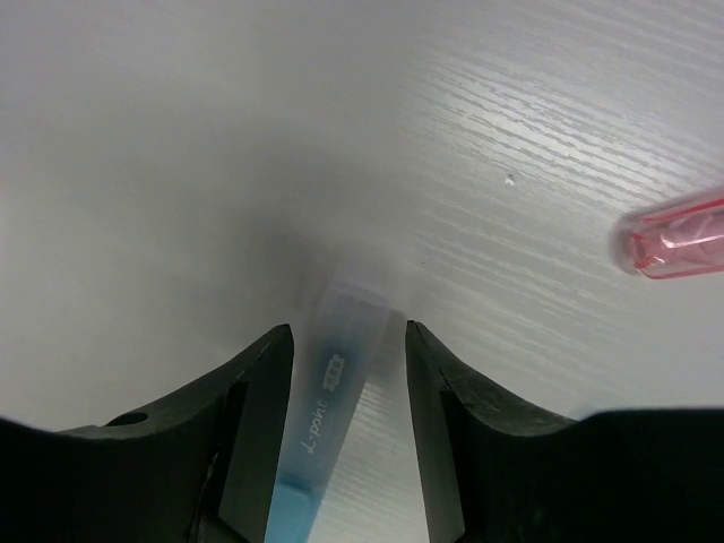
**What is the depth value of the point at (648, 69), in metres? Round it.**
approx. 0.14 m

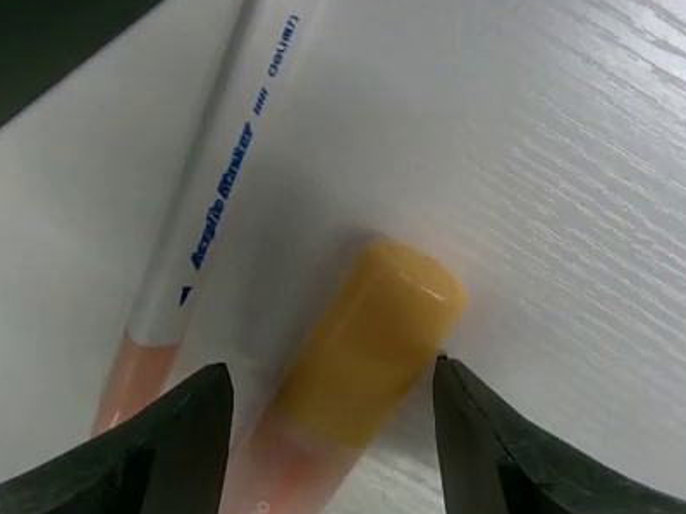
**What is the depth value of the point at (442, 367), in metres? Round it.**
approx. 0.14 m

